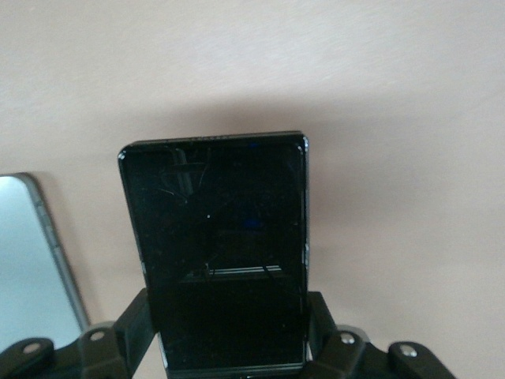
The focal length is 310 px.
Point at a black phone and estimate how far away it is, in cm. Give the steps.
Location: (218, 207)
Opposite edges: (141, 262), (307, 252)
Size in the image = √((307 - 141)² + (262 - 252)²) = 166 px
Physical size ≈ 6.9 cm
Depth = focal length × physical size / size in the image = 310 × 6.9 / 166 = 12.9 cm
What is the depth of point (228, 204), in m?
0.118
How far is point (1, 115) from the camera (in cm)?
18.9
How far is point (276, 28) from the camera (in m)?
0.165
